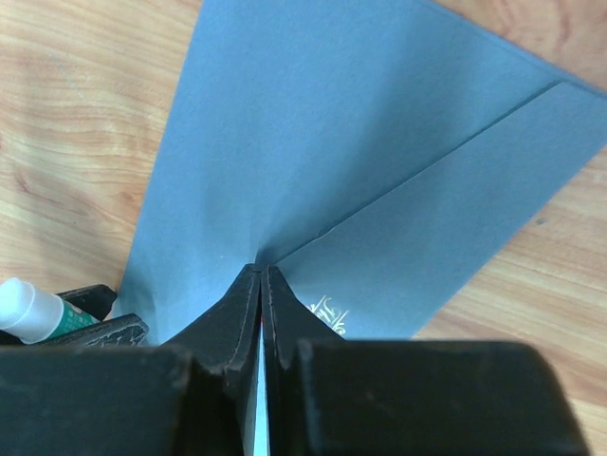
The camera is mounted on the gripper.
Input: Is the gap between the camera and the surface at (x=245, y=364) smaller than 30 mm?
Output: Nope
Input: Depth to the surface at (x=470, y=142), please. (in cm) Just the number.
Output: 11.2
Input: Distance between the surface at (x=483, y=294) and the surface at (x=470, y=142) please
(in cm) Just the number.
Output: 4.8
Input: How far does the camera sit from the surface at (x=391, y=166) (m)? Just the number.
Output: 0.120
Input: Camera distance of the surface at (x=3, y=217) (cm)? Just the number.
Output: 18.8
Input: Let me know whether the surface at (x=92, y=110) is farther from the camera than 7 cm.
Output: Yep
